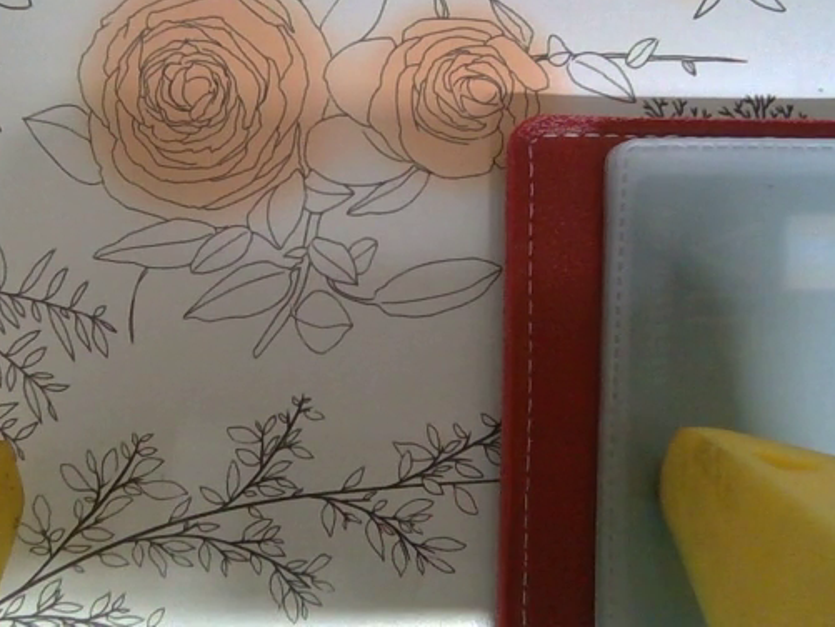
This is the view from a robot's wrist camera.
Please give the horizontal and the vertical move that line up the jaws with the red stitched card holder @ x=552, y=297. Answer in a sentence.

You'd go 3.1 cm right and 2.1 cm up.

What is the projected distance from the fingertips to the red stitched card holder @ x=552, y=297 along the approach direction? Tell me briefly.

1.2 cm from the fingertips.

